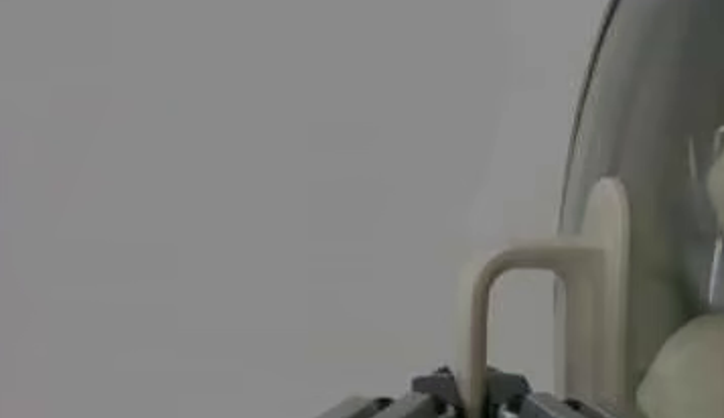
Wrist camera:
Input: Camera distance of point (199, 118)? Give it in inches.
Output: Roughly 20.6 in.
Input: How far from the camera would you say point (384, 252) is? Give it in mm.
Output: Looks like 509 mm.
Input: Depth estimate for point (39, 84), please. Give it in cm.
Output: It's roughly 52.8 cm from the lens.
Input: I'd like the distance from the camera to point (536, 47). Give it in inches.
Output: The camera is 20.1 in from point (536, 47).
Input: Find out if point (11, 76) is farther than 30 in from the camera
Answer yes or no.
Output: No
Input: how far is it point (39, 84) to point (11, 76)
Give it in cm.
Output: I get 2.1 cm.
